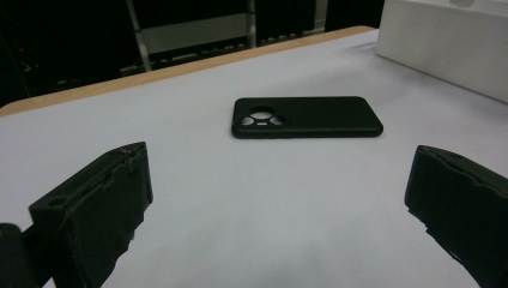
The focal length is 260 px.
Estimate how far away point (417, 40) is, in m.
0.39
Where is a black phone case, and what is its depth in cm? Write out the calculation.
Location: (286, 117)
Edge pixels: (232, 118), (375, 116)
Size in the image = sqrt((375 - 232)^2 + (118 - 116)^2) = 143 px
Real size ≈ 16.1 cm
Depth = focal length * real size / size in the image = 260 * 16.1 / 143 = 29.3 cm
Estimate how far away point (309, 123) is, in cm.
28.5
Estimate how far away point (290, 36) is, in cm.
262.8
